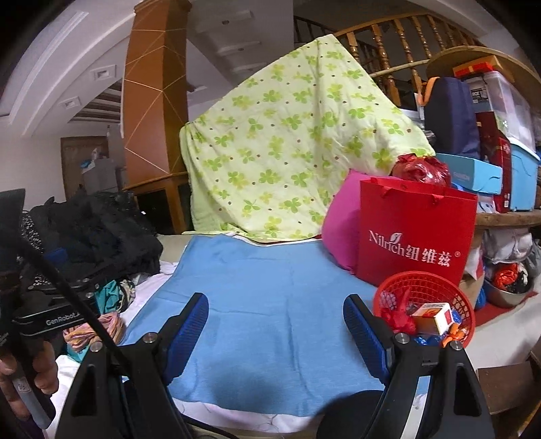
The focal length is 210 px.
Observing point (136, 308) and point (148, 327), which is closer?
point (148, 327)

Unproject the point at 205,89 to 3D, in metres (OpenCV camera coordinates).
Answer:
(-1.464, -3.192, 3.449)

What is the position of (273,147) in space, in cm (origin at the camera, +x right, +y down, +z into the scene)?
(-0.5, -56.7, 121.8)

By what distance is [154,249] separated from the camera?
89.9 centimetres

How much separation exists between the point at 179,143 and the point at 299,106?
2.767 feet

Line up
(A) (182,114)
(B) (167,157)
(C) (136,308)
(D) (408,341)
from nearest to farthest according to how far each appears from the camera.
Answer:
(D) (408,341)
(C) (136,308)
(B) (167,157)
(A) (182,114)

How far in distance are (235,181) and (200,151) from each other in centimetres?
33.4

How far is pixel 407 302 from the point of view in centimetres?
37.7

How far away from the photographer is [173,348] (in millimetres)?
74

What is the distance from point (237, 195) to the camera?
4.083ft

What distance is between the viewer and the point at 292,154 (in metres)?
1.215

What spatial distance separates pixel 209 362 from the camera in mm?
412

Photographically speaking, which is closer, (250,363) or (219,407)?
(219,407)

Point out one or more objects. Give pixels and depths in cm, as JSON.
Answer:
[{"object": "small orange-and-white carton", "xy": [434, 316], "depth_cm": 27.2}, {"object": "red paper shopping bag", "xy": [416, 236], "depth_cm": 41.8}]

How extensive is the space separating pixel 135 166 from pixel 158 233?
0.503 meters

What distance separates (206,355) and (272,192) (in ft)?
3.357

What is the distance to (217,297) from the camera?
673 millimetres

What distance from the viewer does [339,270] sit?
738 millimetres
